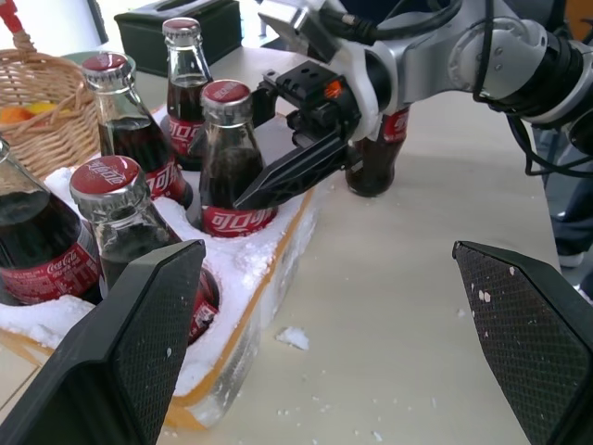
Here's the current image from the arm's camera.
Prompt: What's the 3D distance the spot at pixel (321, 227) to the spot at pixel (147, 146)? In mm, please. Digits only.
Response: 191

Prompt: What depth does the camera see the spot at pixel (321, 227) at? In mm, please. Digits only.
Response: 381

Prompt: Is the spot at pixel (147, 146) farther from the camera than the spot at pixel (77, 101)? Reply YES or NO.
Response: NO.

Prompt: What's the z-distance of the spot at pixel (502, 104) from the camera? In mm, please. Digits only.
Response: 289

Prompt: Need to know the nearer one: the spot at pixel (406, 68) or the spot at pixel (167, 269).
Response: spot at pixel (167, 269)

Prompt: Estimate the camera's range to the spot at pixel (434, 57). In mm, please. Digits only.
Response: 251

